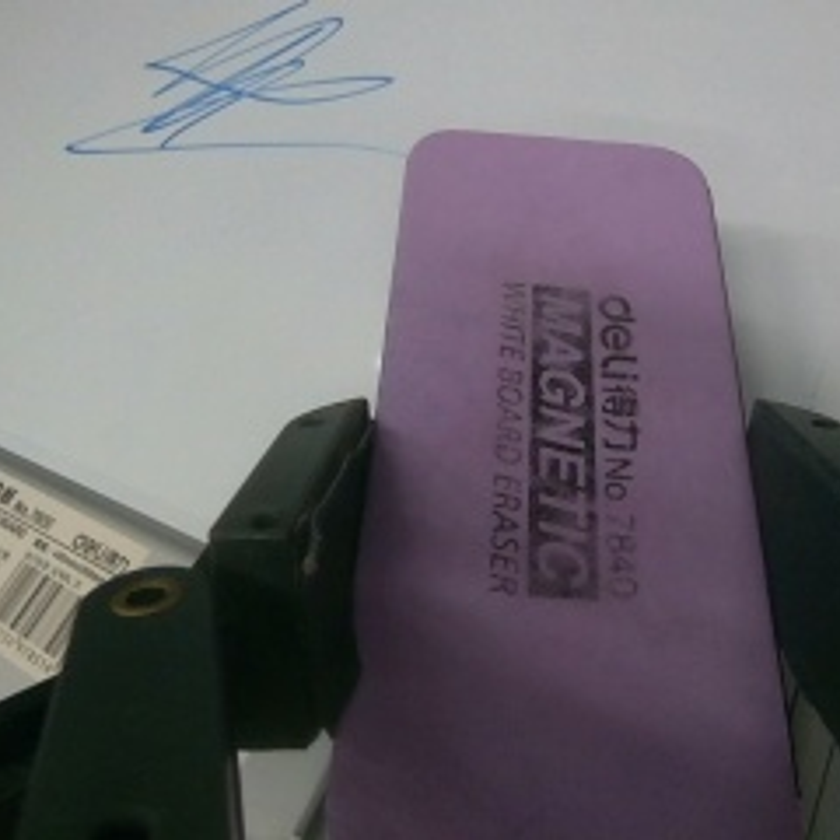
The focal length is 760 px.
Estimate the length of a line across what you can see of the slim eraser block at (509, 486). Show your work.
Actual span ~ 4.4 cm
Edge pixels: (372, 486), (747, 486)
Span in the image = 747 - 372 = 375 px
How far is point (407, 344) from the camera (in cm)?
9.8
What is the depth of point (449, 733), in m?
0.077
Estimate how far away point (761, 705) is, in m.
0.079
